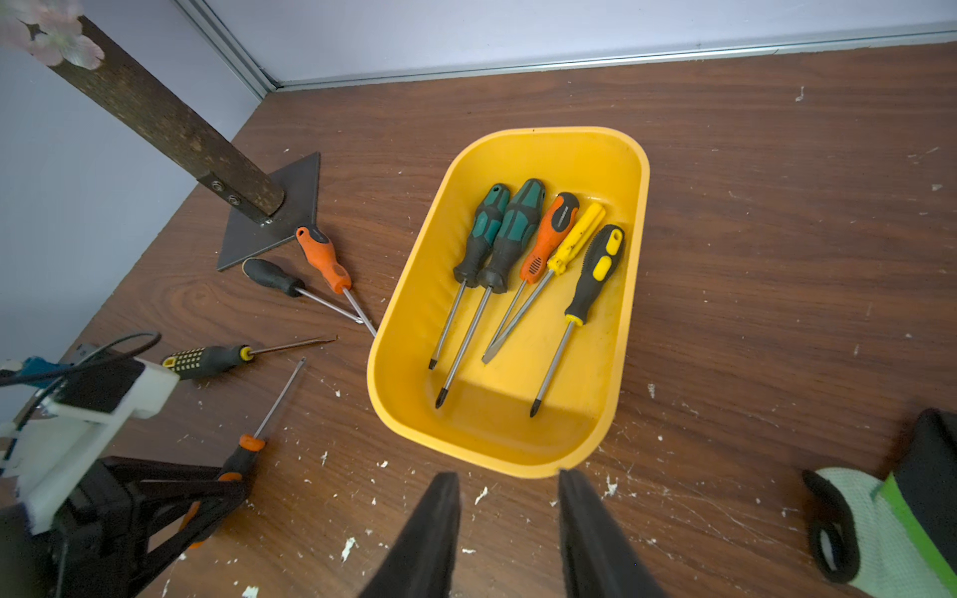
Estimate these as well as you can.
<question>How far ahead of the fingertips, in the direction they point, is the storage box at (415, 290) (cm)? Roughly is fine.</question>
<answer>18</answer>
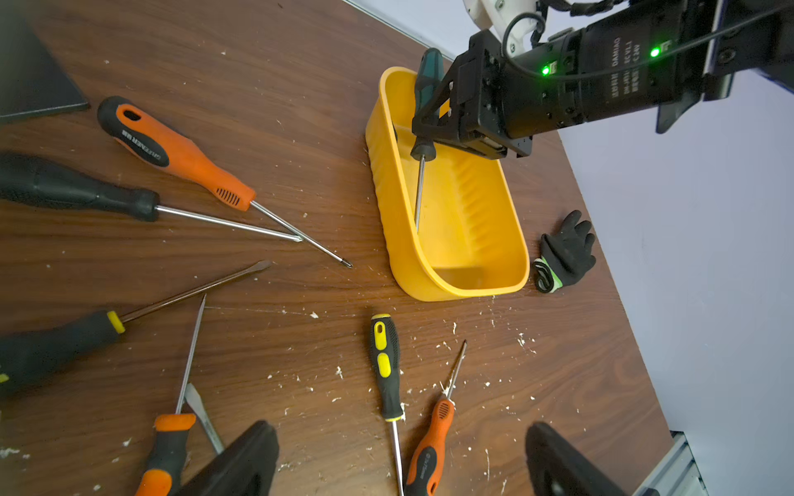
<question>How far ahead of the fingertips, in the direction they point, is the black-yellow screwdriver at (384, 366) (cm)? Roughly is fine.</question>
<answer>12</answer>
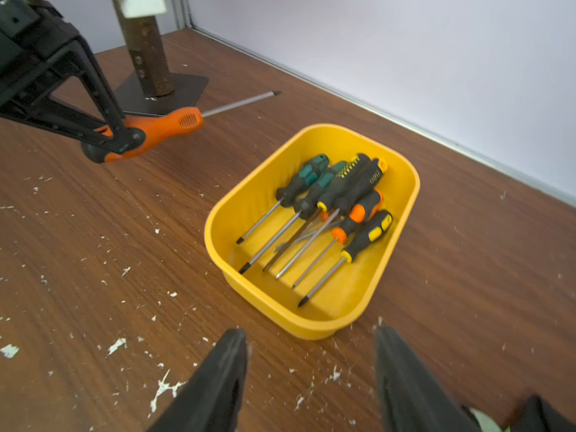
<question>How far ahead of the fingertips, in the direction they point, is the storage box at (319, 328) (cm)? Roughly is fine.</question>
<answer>8</answer>
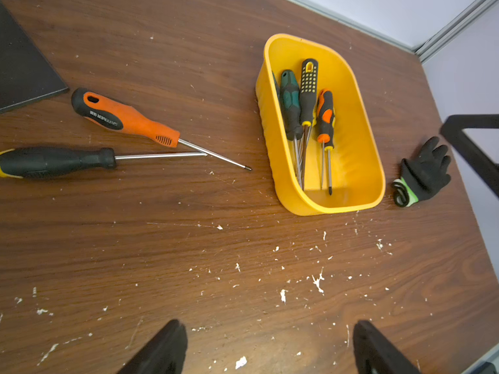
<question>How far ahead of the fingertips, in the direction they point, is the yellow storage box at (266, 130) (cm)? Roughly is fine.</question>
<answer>25</answer>
